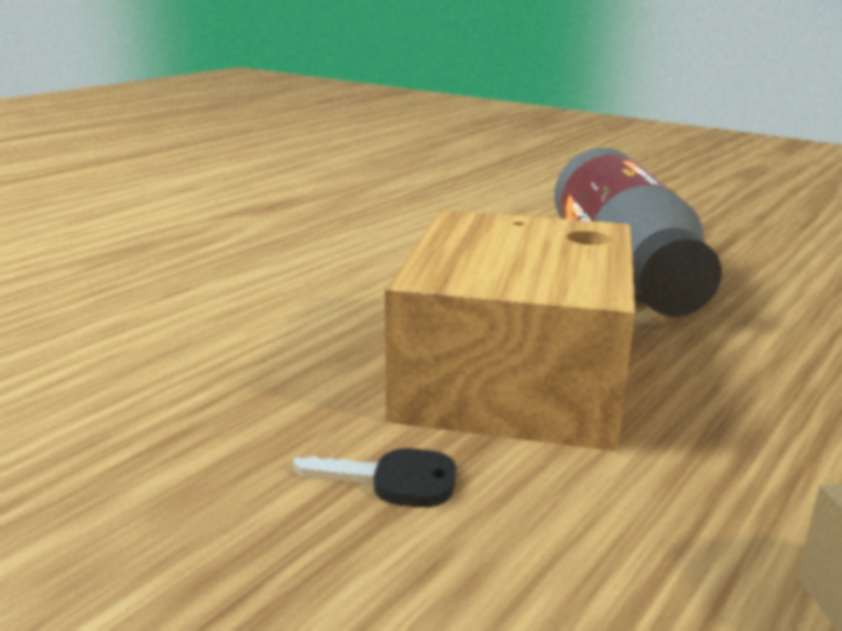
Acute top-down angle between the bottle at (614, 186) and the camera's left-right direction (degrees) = 87
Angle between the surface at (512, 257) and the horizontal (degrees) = 0
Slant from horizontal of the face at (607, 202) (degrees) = 47
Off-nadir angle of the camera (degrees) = 66
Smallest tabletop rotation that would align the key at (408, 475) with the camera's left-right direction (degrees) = 9
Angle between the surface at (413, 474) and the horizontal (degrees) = 0
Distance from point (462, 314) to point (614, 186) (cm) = 14
